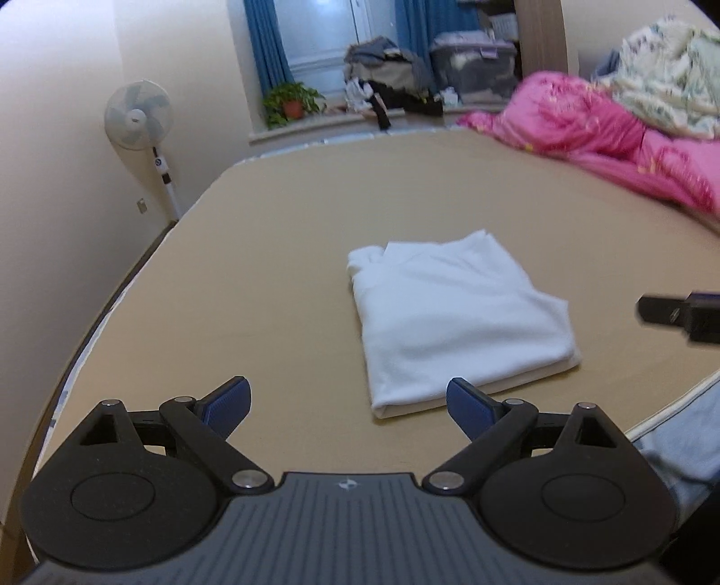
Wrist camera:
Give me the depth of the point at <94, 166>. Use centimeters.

135.0 cm

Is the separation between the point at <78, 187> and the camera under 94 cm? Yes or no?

no

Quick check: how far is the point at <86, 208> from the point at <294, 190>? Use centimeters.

132.3 cm

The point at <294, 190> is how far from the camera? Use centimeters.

94.8 cm

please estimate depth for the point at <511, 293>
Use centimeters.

36.8 cm

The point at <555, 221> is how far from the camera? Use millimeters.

608 mm

